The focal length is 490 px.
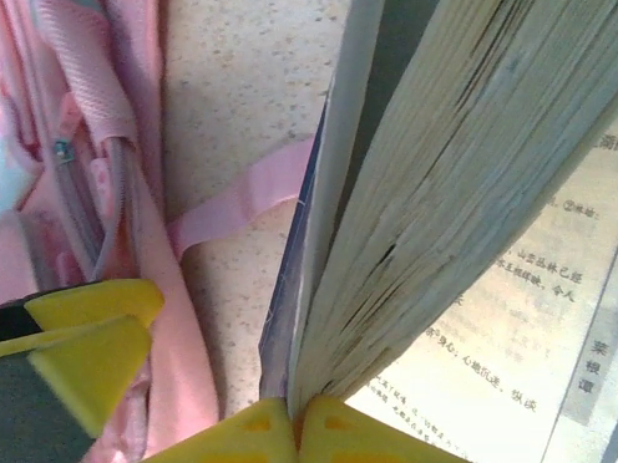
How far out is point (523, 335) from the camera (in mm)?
178

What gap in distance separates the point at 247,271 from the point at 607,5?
0.667ft

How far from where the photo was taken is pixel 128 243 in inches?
10.26

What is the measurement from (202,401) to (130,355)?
0.409 feet

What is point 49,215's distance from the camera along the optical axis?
0.29 m

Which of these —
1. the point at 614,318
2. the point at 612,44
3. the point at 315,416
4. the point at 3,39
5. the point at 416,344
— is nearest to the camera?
the point at 315,416

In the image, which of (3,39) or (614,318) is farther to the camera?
(3,39)

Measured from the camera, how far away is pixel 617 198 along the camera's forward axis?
15.3 centimetres

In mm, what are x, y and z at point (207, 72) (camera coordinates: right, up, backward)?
(-57, 89, -274)

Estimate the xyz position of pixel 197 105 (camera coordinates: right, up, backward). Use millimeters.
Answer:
(-65, 74, -284)

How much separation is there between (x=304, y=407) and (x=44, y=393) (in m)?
0.10

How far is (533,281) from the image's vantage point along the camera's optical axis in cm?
17.3

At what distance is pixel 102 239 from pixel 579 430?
246mm

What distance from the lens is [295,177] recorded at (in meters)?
0.24

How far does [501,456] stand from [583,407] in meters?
0.04

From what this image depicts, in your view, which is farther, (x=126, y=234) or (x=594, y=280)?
(x=126, y=234)

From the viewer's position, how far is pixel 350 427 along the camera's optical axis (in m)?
0.08

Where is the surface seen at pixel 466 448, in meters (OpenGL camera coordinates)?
(0.065, -0.089, -0.199)

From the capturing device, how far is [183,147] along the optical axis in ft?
0.98

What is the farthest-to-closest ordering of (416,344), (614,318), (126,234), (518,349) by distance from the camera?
(126,234) > (416,344) > (518,349) > (614,318)

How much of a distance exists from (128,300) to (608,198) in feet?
0.67

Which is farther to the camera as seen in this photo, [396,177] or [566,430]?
[566,430]

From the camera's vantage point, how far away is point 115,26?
0.29m
